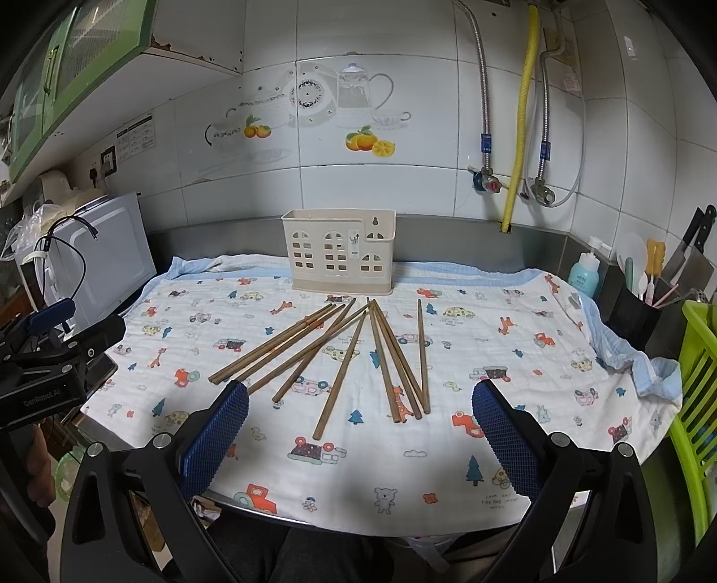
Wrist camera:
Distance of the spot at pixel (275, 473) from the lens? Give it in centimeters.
22.4 centimeters

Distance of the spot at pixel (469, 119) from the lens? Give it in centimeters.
43.6 centimeters

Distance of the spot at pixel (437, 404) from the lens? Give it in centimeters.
29.5 centimeters

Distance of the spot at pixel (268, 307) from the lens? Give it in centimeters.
47.6 centimeters

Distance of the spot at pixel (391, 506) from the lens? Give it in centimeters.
19.7 centimeters

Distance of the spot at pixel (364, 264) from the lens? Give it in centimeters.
47.2 centimeters

